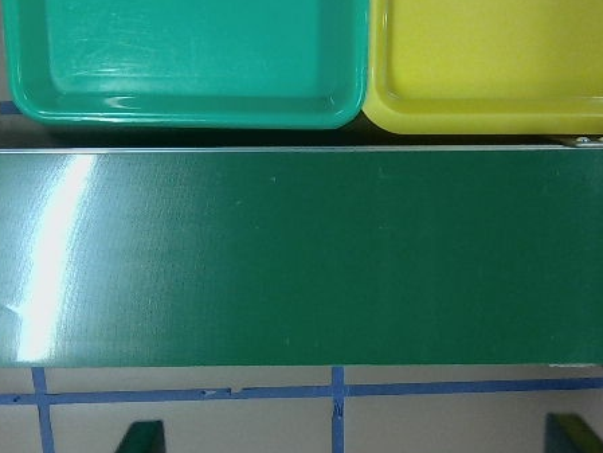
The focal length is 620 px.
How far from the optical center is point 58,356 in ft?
1.444

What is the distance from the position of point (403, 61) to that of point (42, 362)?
13.17 inches

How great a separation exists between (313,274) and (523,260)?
14.1 centimetres

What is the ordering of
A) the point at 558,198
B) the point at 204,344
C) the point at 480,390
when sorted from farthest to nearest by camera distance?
the point at 480,390
the point at 204,344
the point at 558,198

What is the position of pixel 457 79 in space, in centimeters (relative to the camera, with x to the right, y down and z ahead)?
(11.4, -10.7, 45.4)

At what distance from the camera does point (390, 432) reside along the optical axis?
52.5 cm

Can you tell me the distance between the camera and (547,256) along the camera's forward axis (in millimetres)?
418

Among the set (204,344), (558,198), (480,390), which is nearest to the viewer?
(558,198)

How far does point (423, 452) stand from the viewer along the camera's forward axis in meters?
0.530

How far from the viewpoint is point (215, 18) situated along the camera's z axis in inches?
17.49

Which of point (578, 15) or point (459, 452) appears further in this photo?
point (459, 452)

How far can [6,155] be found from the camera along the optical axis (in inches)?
16.01

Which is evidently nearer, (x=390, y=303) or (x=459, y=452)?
(x=390, y=303)

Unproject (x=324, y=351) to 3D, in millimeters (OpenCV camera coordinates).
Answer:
(16, 86, 435)

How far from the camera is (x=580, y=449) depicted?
0.128 meters

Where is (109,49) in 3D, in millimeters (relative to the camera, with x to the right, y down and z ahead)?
(-140, -129, 451)

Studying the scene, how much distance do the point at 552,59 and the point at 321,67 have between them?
0.168 metres

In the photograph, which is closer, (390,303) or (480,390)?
(390,303)

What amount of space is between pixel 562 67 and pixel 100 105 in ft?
1.108

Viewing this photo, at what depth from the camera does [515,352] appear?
0.433 meters

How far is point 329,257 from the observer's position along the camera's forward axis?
420mm

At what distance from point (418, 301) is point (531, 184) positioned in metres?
0.107

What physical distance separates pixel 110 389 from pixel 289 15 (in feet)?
1.081
